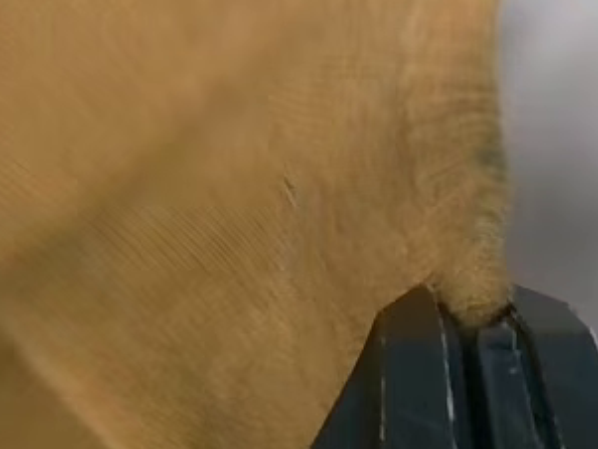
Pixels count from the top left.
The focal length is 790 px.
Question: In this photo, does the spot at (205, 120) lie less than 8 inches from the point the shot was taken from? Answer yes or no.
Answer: yes

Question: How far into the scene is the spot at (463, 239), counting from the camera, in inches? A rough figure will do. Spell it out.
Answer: four inches

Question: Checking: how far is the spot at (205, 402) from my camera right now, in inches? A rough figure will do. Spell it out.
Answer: four inches

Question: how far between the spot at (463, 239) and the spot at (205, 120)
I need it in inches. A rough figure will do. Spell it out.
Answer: two inches

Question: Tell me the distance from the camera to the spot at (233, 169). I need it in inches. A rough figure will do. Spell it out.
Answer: five inches

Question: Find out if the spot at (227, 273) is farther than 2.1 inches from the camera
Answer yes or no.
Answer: yes

